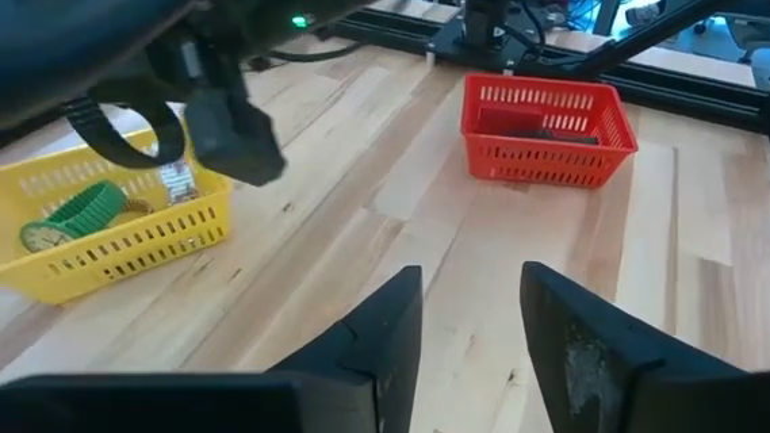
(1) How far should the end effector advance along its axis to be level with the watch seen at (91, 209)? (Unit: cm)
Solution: approximately 20.5 centimeters
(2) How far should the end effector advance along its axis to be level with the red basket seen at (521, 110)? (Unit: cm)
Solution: approximately 36.6 centimeters
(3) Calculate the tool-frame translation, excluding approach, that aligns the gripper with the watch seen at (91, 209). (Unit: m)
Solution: 0.268 meters left and 0.058 meters down
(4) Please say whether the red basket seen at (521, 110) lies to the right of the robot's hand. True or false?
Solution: true
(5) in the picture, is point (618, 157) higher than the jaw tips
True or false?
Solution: true
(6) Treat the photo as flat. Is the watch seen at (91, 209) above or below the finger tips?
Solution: above
